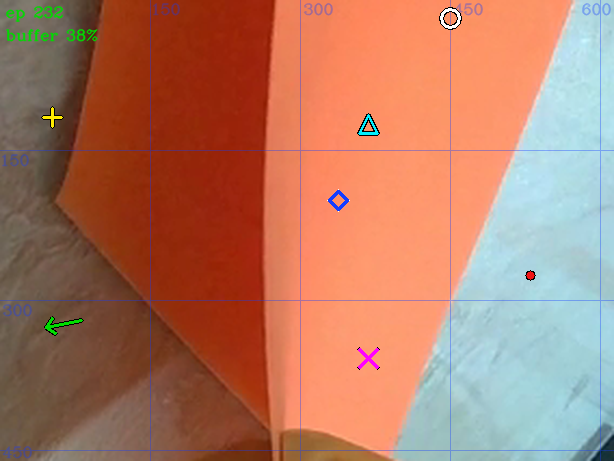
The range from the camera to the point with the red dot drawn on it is 8.5 inches.
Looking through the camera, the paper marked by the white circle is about 4.5 inches away.
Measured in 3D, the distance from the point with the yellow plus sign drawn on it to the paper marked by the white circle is 2.5 inches.
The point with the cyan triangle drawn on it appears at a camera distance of 4.4 inches.
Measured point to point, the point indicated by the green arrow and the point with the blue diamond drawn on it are 1.8 inches apart.
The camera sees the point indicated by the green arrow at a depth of 3.3 inches.
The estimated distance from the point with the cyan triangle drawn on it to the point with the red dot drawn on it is 4.6 inches.
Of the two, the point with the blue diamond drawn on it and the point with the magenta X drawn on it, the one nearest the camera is the point with the blue diamond drawn on it.
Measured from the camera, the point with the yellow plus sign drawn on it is 2.8 inches away.
